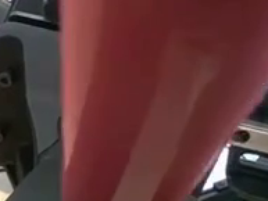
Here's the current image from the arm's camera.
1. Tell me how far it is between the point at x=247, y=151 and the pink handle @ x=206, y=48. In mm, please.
about 156 mm
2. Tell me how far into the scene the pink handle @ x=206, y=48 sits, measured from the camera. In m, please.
about 0.05 m
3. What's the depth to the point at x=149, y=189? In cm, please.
about 6 cm
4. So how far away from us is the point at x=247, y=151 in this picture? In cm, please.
about 20 cm
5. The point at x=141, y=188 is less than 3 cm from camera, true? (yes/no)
no
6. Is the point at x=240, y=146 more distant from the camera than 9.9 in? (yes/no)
no
